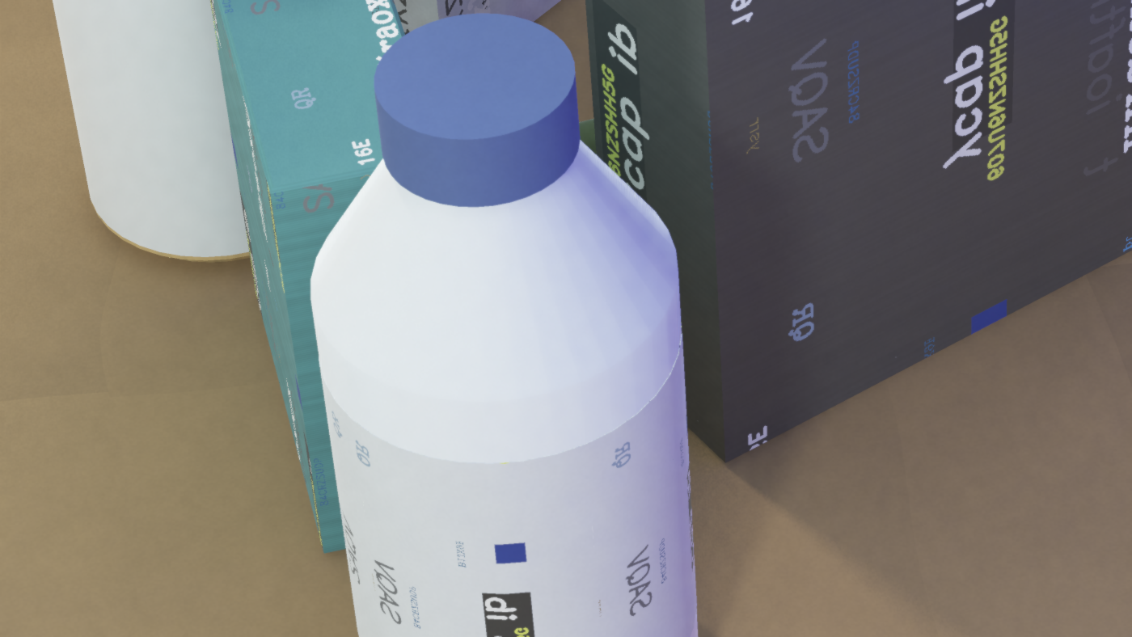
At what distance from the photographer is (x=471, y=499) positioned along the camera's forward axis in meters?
0.578

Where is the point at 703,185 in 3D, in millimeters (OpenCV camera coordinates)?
(23, -23, 637)

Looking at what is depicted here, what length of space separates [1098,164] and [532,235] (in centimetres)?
16.9

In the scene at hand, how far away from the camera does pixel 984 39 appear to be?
2.146 feet

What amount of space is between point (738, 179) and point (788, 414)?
0.200ft

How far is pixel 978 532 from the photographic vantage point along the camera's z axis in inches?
26.09

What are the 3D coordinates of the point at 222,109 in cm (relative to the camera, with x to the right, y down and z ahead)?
(-6.4, -3.9, 69.9)

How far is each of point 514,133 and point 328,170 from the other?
0.073 meters

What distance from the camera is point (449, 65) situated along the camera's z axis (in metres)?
0.560

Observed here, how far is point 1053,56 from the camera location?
668 millimetres

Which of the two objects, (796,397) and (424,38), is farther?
(796,397)

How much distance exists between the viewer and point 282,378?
68.7 centimetres

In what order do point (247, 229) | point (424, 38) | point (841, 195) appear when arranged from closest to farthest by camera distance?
1. point (424, 38)
2. point (841, 195)
3. point (247, 229)

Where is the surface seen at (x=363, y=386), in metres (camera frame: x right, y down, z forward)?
(-0.031, 0.010, 0.572)

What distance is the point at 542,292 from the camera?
1.843 ft

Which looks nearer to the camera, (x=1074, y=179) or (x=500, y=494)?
(x=500, y=494)

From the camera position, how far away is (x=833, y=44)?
63.2 centimetres

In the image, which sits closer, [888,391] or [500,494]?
[500,494]

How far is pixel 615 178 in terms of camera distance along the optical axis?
1.902ft

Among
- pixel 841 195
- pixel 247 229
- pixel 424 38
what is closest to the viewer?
pixel 424 38

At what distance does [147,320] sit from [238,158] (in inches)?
1.86

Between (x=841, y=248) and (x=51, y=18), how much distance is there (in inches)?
8.19
